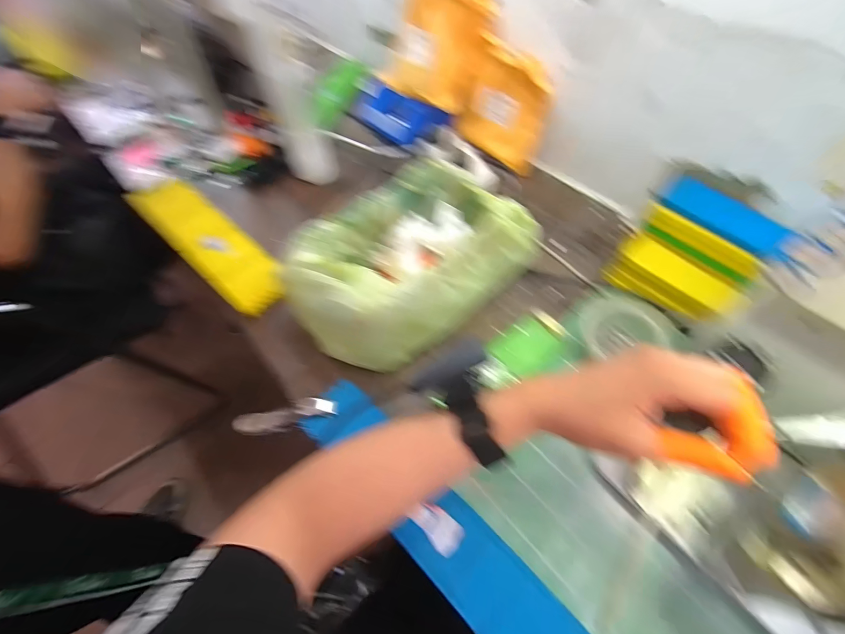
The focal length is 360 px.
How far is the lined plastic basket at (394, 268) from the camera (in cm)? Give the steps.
Opposite edges: (315, 342), (520, 203)
Actual size ≈ 32.4 cm
Size in pixels = √((520 − 315)² + (342 − 203)²) = 248 px
Distance from the camera = focal length × actual size / size in pixels = 360 × 32.4 / 248 = 47.0 cm
